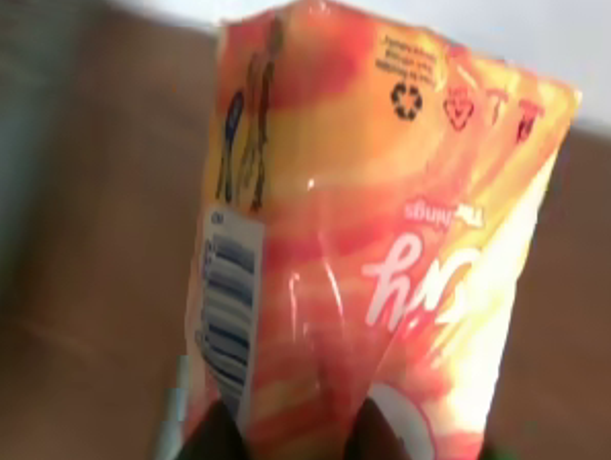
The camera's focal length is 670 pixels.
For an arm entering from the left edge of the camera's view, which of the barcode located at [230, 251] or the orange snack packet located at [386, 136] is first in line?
The barcode.
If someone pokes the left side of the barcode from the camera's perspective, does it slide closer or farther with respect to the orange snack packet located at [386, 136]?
Closer.
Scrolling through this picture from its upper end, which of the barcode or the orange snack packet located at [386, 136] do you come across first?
The orange snack packet.
